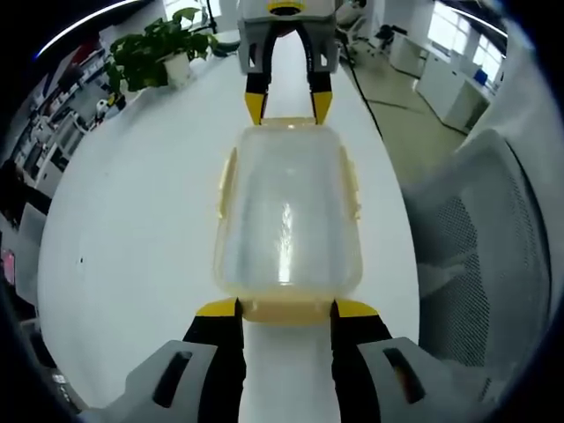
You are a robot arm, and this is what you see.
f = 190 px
<question>How far off is the point at column 382, row 90 from whoever took this picture? Report lengths in meters. A rough figure will do. Digits only.</question>
<answer>1.71</answer>
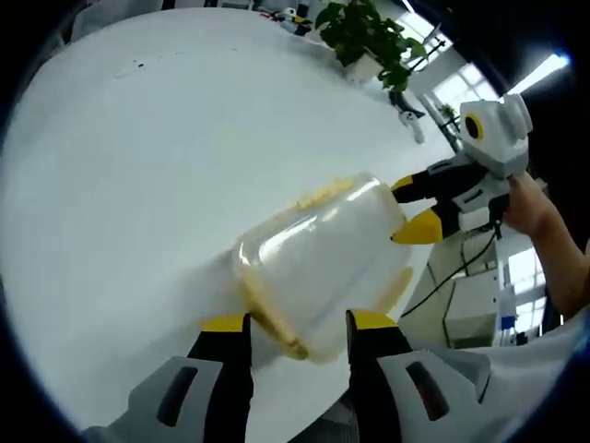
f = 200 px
<question>How far off is the point at column 439, row 268 from whoever took this picture? Report lengths in meters. A rough figure will do. Digits only.</question>
<answer>1.90</answer>
